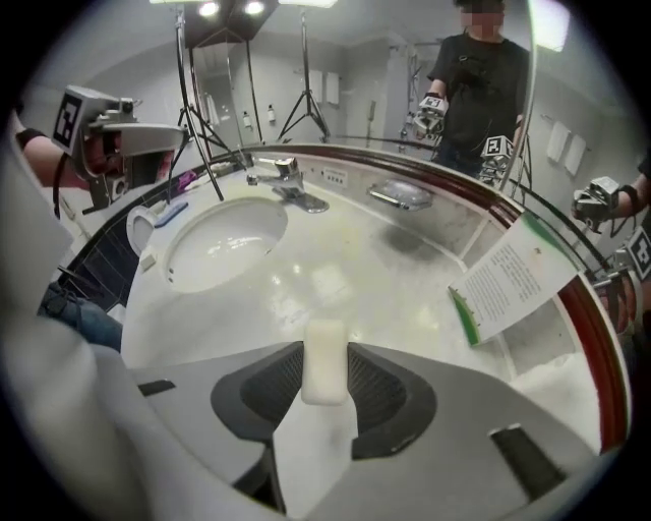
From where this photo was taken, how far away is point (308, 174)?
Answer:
19.0in
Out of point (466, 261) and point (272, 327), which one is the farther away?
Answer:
point (466, 261)
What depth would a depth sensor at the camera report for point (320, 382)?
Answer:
3.7in
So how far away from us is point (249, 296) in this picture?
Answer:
8.1in
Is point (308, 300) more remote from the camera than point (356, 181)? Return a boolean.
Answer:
false
